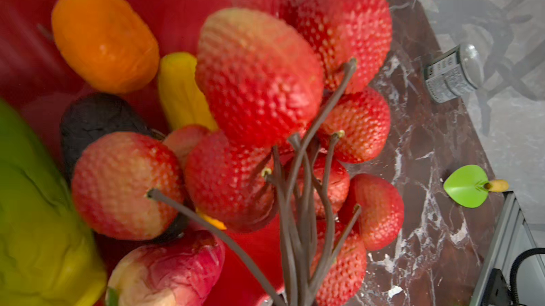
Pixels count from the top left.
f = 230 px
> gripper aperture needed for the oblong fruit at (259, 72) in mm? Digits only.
37
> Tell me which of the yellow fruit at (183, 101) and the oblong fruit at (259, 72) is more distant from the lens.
yellow fruit
